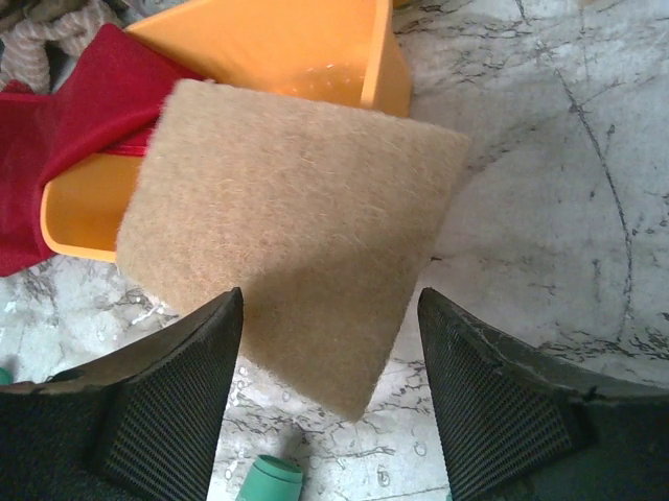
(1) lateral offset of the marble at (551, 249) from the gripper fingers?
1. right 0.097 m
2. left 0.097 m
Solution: 1.
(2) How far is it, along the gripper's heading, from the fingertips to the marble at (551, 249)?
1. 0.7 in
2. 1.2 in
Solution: 2.
